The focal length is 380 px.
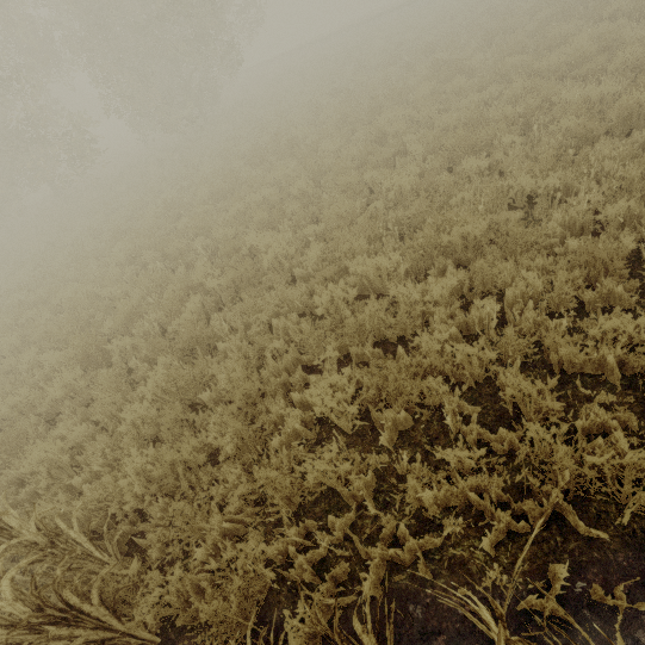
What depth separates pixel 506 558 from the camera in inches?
114

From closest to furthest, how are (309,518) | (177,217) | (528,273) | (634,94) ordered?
1. (309,518)
2. (528,273)
3. (634,94)
4. (177,217)

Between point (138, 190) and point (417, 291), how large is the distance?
52.5 ft

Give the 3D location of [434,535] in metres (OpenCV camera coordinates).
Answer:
(0.94, 1.80, 3.15)

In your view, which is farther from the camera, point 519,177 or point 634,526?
point 519,177

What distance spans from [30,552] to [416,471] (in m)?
3.36

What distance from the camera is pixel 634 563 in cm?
264

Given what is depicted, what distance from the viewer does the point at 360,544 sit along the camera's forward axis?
3.32 meters

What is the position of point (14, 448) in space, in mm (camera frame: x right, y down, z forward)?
(-4620, 1899, 5558)

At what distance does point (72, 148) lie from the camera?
64.0 feet

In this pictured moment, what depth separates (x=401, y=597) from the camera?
2.93m

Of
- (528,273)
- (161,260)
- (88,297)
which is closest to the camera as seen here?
(528,273)

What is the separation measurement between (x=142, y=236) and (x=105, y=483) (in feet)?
28.8

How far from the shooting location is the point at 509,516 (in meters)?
2.84

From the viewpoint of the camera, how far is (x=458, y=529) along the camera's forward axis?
3.04m

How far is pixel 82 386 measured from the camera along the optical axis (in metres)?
6.29

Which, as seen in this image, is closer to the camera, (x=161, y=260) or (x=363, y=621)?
(x=363, y=621)

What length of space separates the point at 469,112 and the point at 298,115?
31.4 ft

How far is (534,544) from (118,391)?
5728 millimetres

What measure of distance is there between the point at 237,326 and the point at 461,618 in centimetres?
473

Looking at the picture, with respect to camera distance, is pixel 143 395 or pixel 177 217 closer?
pixel 143 395

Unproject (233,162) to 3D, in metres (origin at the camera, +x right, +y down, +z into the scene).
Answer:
(-3.35, -5.95, 14.50)
